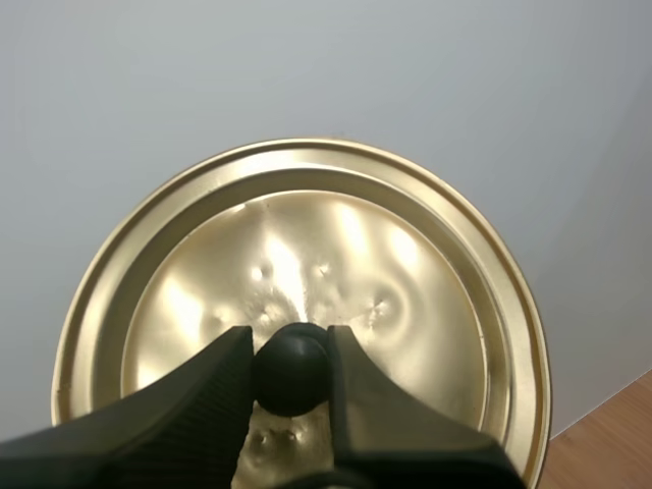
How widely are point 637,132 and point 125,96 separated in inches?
18.63

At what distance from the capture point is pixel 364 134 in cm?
32.1

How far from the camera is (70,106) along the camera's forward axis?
0.263 metres

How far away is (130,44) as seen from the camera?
0.260m

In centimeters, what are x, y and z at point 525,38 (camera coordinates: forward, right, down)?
(33.1, 16.2, -17.2)

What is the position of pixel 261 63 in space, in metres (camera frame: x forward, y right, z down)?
(0.284, -0.052, -0.129)

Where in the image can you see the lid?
[408, 295]

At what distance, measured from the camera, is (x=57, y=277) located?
0.296 metres

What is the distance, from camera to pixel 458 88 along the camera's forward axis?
330 mm

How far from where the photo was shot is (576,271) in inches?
17.72

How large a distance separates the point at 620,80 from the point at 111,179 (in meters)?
0.456

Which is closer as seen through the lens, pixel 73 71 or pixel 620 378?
pixel 73 71

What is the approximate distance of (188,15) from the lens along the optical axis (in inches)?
10.35

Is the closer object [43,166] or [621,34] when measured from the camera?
[43,166]

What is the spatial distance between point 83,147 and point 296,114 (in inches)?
6.00

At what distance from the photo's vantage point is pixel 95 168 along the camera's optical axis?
27.9cm

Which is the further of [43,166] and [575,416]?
[575,416]
